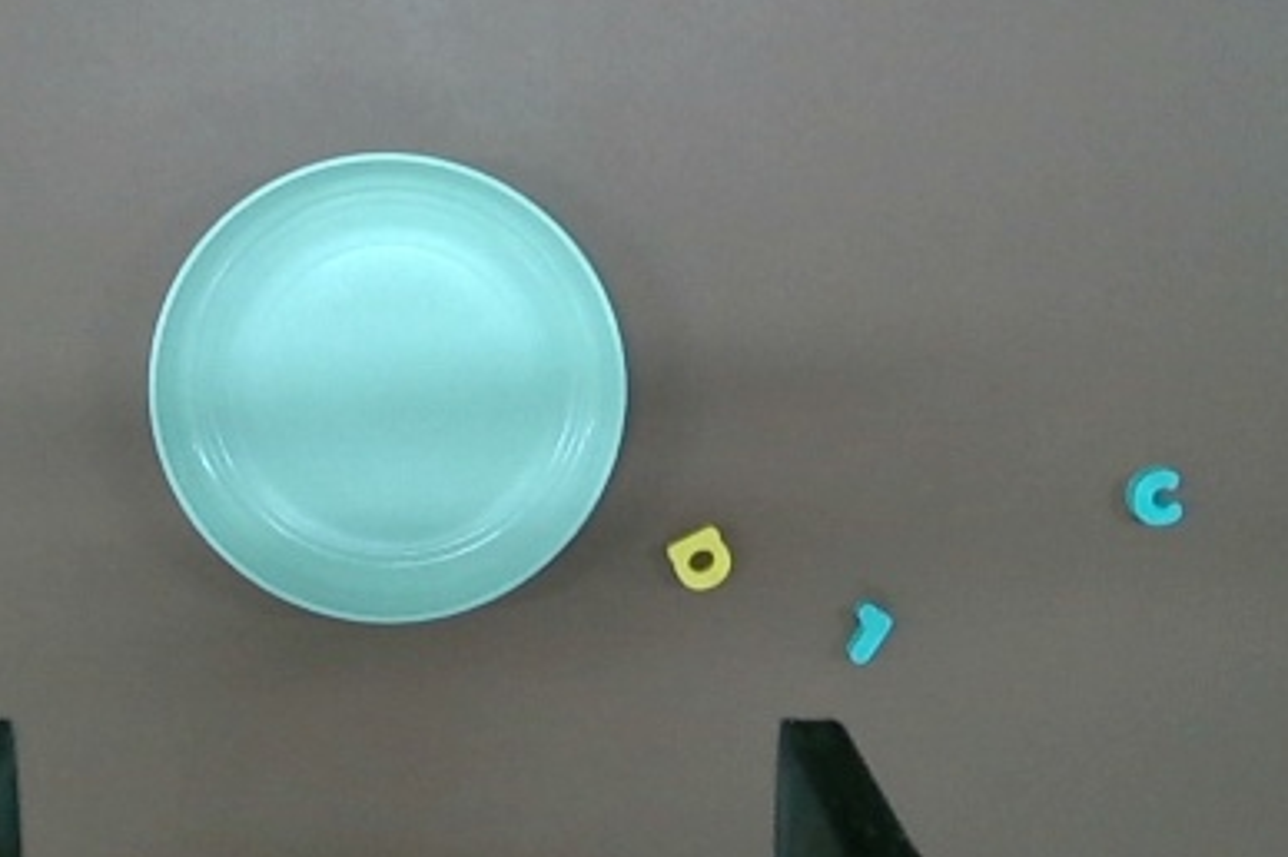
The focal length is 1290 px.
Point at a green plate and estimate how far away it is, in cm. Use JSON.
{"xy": [386, 386], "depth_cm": 55.5}
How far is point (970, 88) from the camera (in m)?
0.551
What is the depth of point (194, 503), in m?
0.538
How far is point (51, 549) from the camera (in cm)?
56.5
